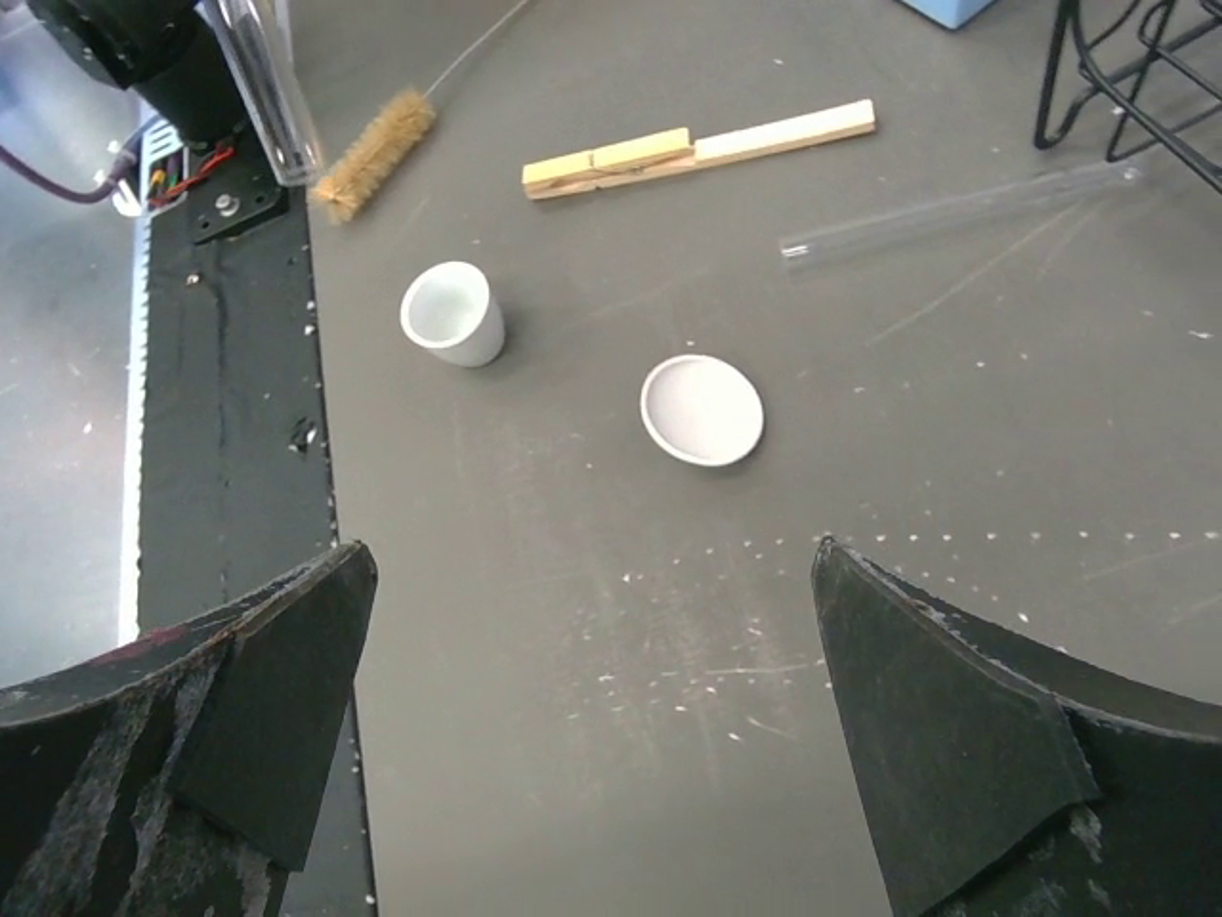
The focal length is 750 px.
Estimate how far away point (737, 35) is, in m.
0.404
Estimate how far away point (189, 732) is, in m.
0.084
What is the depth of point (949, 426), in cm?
29.6
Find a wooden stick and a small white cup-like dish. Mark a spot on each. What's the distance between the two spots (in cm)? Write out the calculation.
Wooden stick: pixel (663, 153), depth ≈ 36.9 cm
Small white cup-like dish: pixel (447, 314), depth ≈ 36.1 cm
Offset across the image ≈ 13.3 cm
Depth offset = 36.9 - 36.1 = 0.8 cm
Straight-line distance = √(offset across the image² + depth offset²) = √(13.3² + 0.8²) = 13.3 cm
